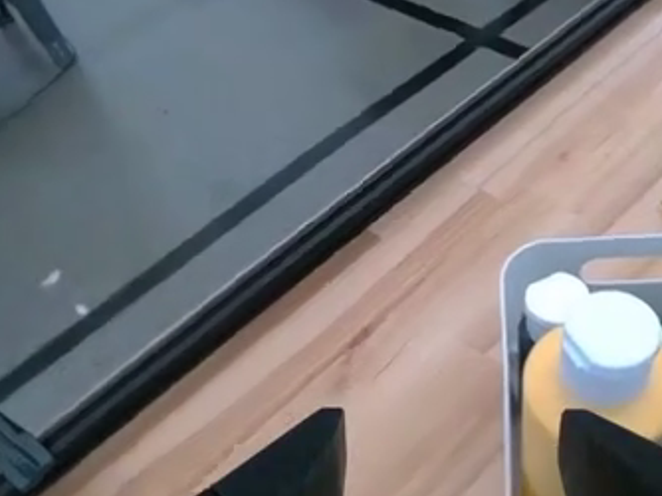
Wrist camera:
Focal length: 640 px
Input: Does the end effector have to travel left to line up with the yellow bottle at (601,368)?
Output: No
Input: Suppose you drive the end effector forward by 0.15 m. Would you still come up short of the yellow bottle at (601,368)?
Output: No
